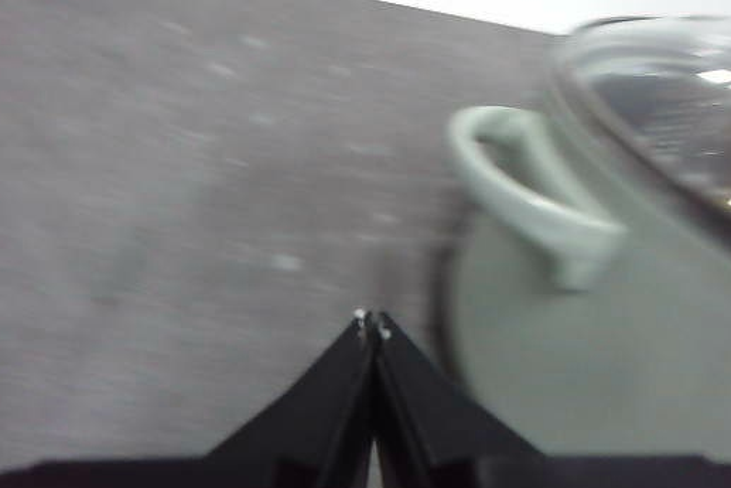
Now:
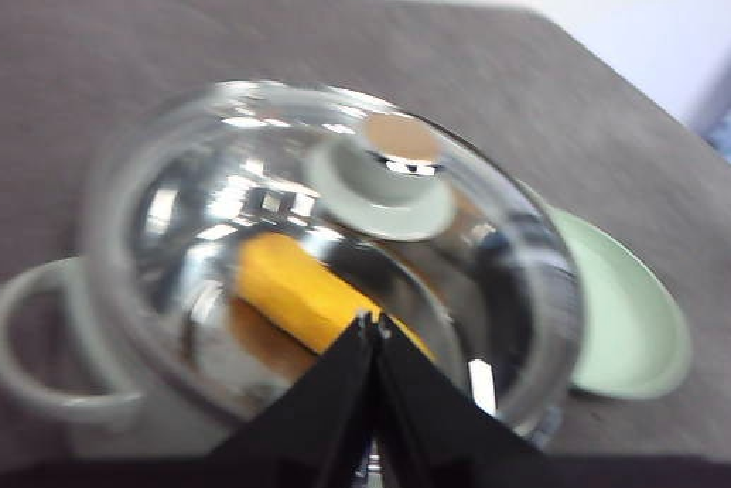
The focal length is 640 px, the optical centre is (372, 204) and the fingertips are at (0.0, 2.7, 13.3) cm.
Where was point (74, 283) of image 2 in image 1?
[531, 130]
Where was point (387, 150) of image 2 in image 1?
out of view
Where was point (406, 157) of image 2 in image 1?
out of view
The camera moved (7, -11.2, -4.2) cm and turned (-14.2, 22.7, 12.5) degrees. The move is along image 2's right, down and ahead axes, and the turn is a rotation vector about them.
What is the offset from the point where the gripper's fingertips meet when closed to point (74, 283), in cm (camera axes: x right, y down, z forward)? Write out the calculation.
Match in image 1: (531, 130)
Lens distortion: small
Without the rotation = (531, 130) rotated by (14.2, -22.7, -12.5) degrees = (237, -44)
Shift in y = -44 − 283 = -327 px
Pixels from centre = -44 − 204 = -248 px
Depth = (focal length × move down − pixels from centre × move ahead) / shift = (640 × (-11.2) − (-248) × (-4.2)) / (-327) = (-7168 − 1041.6) / (-327) = -8209.6 / (-327) = 25.1 cm
Right of the camera = (x − centre x) × depth / focal length = (74 − 372) × 25.1 / 640 = -11.7 cm
Down from the camera = (y − centre y) × depth / focal length = (283 − 204) × 25.1 / 640 = 3.1 cm
Offset = (right, down, depth) − fingertips = (-11.7, 3.1, 25.1) − (0.0, 2.7, 13.3) = (-11.7, 0.4, 11.8) cm
Is that point where the fingertips would close? no
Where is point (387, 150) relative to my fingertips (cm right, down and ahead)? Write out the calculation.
Match in image 1: out of view, so can't triangulate
Depth by eye ≈ 26.7 cm
Right of the camera = (x − centre x) × depth / focal length = (387 − 372) × 26.7 / 640 = 0.6 cm
Down from the camera = (y − centre y) × depth / focal length = (150 − 204) × 26.7 / 640 = -2.3 cm
Offset = (right, down, depth) − fingertips = (0.6, -2.3, 26.7) − (0.0, 2.7, 13.3) = (0.6, -5.0, 13.4) cm
Is that point where the fingertips would close? no
